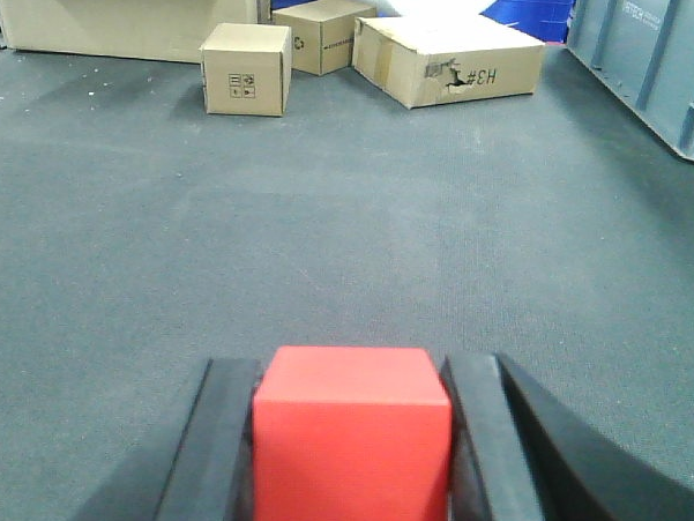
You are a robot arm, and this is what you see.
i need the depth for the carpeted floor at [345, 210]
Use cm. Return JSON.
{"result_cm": 62.7}
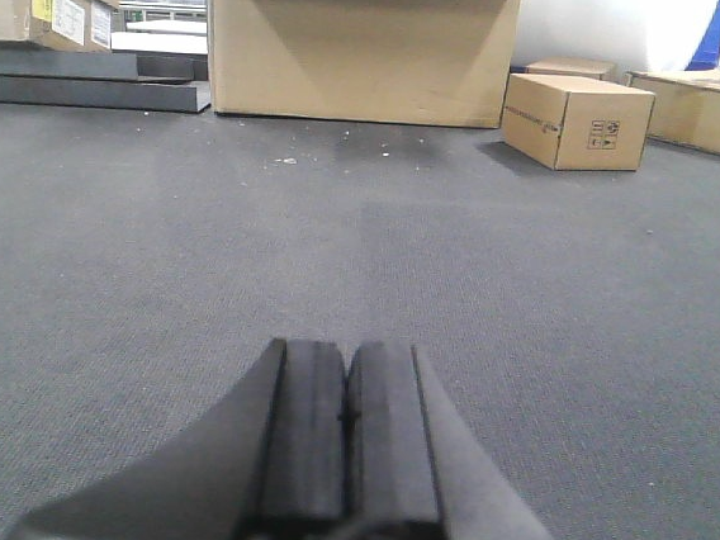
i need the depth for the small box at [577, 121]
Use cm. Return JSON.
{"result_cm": 74.3}
